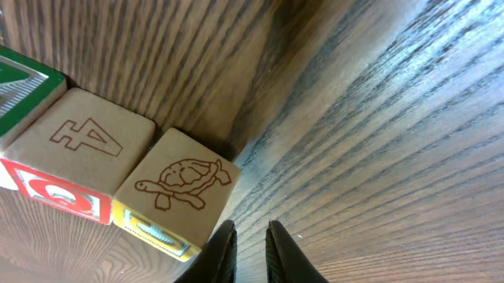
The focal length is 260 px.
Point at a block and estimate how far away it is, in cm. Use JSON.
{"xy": [170, 197], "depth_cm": 7.5}
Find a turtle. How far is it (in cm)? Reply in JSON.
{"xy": [190, 175], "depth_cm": 8.1}
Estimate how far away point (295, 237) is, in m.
0.140
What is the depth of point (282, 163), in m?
0.094
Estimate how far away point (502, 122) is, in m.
0.064
